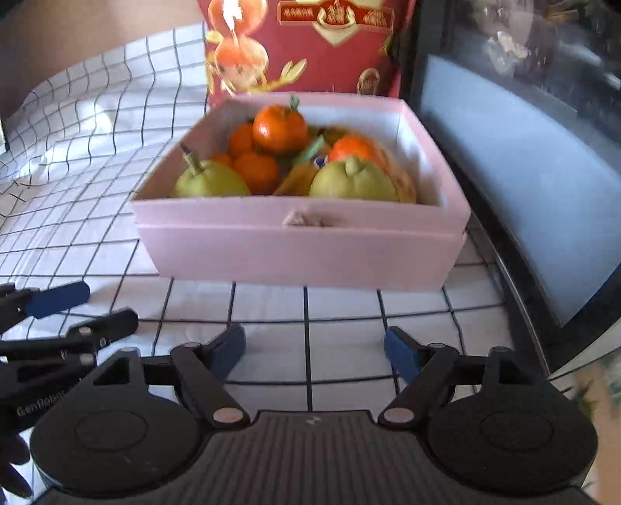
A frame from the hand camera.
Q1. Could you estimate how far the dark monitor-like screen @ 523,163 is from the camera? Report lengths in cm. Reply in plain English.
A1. The z-distance from the camera to the dark monitor-like screen @ 523,163 is 14.3 centimeters.

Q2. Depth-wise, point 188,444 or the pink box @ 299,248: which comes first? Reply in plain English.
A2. The nearer to the camera, of point 188,444 and the pink box @ 299,248, is point 188,444.

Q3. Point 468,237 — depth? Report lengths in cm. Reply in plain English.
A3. Along the camera's viewing axis, point 468,237 is 21.6 centimeters out.

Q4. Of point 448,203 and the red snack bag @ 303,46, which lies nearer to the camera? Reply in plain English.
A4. Weighing point 448,203 against the red snack bag @ 303,46 for camera distance, the nearer is point 448,203.

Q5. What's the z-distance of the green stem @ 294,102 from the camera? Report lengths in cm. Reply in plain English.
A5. From the lens, the green stem @ 294,102 is about 24.0 centimeters away.

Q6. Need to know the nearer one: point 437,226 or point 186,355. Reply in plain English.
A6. Between point 437,226 and point 186,355, the one that comes first in depth is point 186,355.

